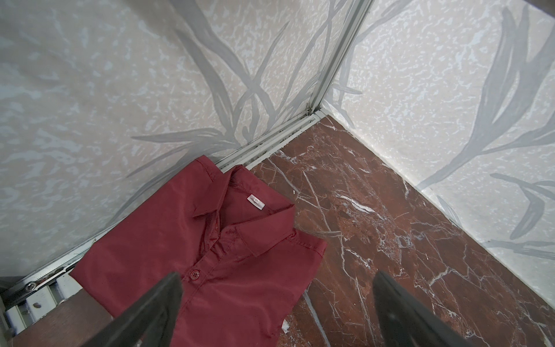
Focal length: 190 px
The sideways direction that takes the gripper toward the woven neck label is left.
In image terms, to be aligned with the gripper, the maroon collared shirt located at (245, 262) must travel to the right.
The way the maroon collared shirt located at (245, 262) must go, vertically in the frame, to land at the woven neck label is up.
